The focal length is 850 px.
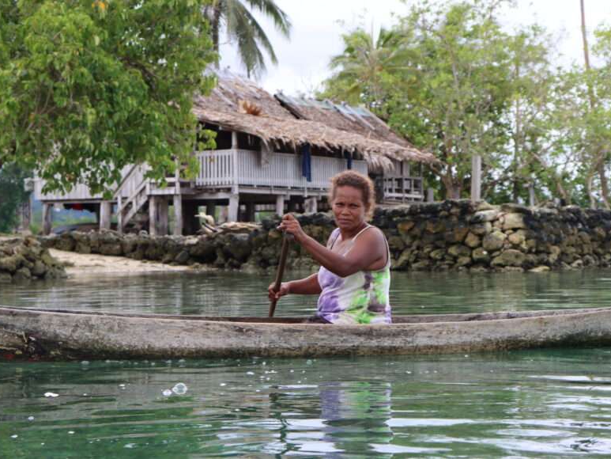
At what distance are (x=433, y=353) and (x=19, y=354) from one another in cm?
269

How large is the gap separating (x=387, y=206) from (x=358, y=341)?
15565 millimetres

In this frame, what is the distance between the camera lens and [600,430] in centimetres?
356

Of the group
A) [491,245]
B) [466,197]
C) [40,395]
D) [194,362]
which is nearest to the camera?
[40,395]

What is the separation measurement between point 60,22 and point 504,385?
8920mm

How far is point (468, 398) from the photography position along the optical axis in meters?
4.31

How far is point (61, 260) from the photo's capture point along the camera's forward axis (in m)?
21.0

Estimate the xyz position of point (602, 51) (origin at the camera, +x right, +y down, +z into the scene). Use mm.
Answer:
(8476, -5083, 24183)

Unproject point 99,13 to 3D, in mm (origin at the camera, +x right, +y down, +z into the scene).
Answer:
(-2980, -3122, 12278)

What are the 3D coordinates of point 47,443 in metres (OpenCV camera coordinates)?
(-1.04, 0.86, 3.43)

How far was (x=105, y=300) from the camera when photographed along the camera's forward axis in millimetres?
11097

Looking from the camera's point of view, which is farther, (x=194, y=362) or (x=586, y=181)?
(x=586, y=181)

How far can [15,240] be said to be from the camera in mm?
17494

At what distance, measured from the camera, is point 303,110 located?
27.2m

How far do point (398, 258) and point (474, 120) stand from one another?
31.6 ft

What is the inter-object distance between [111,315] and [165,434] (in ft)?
7.65

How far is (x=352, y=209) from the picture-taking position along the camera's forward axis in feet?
18.4

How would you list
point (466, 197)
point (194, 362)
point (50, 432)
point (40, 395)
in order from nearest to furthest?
point (50, 432) < point (40, 395) < point (194, 362) < point (466, 197)

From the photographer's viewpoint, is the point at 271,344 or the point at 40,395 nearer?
the point at 40,395

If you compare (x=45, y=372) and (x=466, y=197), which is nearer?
(x=45, y=372)

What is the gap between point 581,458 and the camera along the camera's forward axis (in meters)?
3.07

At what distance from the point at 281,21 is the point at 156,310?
741 inches

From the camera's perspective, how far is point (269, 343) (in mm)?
5521
